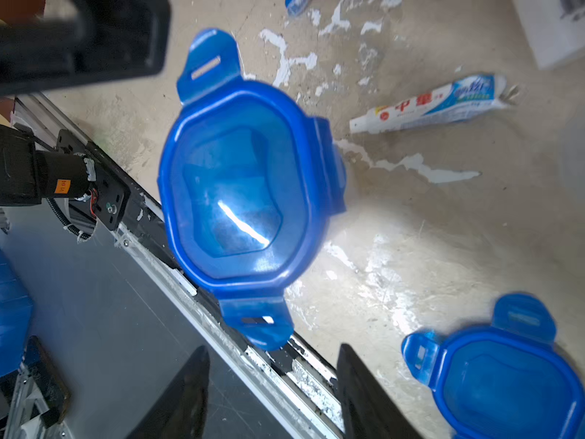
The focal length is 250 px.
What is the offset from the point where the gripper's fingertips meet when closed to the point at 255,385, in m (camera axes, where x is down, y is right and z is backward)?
(0.127, -0.035, -0.186)

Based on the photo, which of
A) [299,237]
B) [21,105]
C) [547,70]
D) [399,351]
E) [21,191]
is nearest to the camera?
[299,237]

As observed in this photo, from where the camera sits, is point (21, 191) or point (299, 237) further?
point (21, 191)

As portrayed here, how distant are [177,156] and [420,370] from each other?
0.755ft

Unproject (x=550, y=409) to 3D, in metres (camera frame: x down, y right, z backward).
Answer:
(0.118, 0.171, -0.181)

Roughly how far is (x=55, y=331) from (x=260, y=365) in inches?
18.79

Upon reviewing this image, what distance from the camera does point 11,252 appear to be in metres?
0.511

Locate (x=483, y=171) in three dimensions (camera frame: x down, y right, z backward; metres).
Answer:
(-0.033, 0.137, -0.191)

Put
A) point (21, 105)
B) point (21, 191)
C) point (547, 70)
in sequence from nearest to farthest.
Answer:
point (547, 70) → point (21, 191) → point (21, 105)

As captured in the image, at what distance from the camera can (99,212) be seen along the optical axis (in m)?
0.357

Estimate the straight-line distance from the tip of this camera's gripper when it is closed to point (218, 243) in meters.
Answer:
0.048

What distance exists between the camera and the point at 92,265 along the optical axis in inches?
15.35

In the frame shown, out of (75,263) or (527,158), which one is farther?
(75,263)

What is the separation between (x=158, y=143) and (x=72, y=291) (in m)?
0.330

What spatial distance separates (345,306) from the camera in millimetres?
238

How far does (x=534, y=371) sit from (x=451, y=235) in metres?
0.096

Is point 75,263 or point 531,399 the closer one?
point 531,399

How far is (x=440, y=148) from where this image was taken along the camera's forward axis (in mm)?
200

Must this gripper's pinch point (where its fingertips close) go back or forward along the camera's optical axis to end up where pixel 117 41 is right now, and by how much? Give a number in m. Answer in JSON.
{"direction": "back", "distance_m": 0.050}

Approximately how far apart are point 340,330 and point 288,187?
0.630 ft

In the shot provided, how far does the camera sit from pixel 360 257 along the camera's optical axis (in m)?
0.229

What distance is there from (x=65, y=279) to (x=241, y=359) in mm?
394

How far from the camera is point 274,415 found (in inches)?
10.77

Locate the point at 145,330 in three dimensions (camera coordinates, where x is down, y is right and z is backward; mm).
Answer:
(154, -219, -348)

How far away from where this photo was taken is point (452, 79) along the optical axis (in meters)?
0.194

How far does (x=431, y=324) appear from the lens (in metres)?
0.212

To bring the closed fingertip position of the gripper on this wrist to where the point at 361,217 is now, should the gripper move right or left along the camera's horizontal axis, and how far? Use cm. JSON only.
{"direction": "right", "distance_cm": 6.8}
